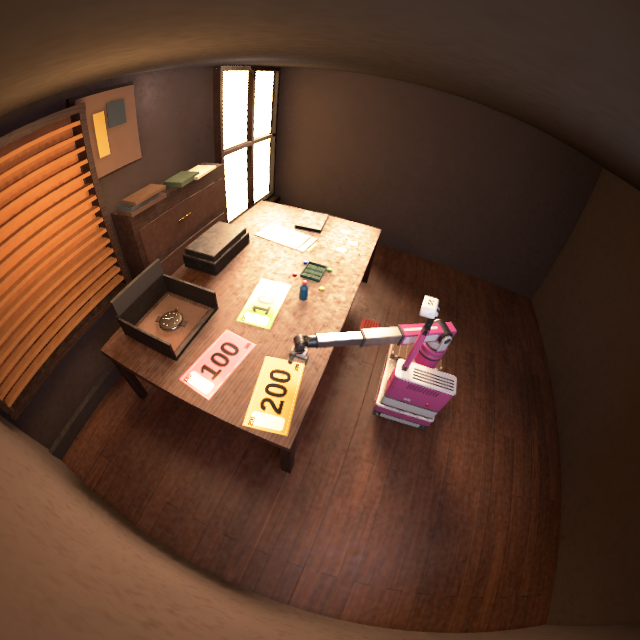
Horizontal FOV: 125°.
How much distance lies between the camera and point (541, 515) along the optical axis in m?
1.801

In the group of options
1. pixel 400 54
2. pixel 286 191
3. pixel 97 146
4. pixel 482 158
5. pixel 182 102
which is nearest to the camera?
pixel 400 54

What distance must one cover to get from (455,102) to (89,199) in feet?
13.117

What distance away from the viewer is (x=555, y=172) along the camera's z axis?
2.677 metres

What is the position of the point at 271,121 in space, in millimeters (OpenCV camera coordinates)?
(-706, -2889, 3542)

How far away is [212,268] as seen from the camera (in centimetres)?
238.4

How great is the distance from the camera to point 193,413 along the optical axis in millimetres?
2344

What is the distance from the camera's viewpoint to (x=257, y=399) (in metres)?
1.708

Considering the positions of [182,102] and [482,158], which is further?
[482,158]

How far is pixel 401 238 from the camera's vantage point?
4336mm

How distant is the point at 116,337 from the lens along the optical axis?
1.874 m

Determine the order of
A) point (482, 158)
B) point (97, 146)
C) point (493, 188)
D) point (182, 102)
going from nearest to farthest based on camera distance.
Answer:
point (97, 146)
point (182, 102)
point (482, 158)
point (493, 188)

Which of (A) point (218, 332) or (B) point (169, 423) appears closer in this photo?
(A) point (218, 332)

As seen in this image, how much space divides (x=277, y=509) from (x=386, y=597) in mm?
1117

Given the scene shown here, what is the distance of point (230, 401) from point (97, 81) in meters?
2.512

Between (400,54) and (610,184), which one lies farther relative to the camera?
(610,184)

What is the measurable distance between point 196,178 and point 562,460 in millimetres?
4752

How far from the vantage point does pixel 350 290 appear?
2488mm

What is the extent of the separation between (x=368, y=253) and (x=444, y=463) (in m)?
2.169

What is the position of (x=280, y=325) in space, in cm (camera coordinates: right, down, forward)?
(-29.1, 4.0, 213.8)

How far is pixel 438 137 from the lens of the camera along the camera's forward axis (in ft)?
10.140

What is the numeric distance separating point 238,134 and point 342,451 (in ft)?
12.016

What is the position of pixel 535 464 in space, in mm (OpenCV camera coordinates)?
(2229, 1495, 2187)
